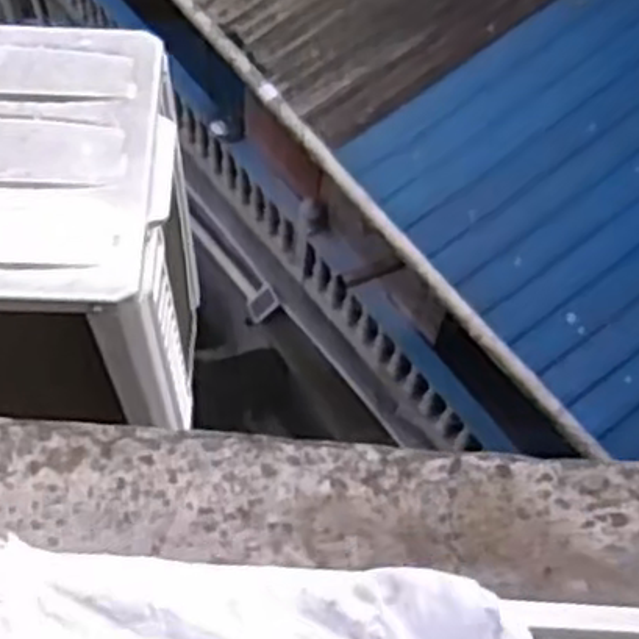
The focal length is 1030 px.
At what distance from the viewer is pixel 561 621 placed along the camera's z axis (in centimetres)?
46.6

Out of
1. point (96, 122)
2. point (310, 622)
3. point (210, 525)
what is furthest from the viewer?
point (96, 122)

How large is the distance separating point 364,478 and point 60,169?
0.40 metres

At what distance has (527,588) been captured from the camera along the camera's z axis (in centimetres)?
49.3

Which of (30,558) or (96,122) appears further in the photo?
(96,122)

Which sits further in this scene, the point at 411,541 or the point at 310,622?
the point at 411,541

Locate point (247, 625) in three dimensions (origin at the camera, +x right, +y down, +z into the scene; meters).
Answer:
(-0.032, 0.133, 0.451)

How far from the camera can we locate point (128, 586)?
46.3cm

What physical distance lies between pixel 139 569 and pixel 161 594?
0.02 meters

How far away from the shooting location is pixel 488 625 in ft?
1.39

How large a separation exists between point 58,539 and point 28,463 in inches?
1.98

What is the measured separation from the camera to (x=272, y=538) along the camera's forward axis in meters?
0.50

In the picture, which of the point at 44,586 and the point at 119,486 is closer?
the point at 44,586

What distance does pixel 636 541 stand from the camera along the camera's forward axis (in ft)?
1.70

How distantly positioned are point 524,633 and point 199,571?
146 millimetres

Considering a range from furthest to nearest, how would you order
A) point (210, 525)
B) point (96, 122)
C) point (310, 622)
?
1. point (96, 122)
2. point (210, 525)
3. point (310, 622)

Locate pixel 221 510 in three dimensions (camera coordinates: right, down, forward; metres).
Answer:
(-0.049, 0.094, 0.510)

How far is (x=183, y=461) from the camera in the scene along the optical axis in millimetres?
529

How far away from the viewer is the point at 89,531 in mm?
496

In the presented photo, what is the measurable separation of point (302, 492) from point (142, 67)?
0.46m

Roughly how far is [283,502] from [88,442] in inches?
4.20

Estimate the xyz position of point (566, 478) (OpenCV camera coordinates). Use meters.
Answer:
(0.127, 0.082, 0.543)

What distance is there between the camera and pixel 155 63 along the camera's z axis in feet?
2.77
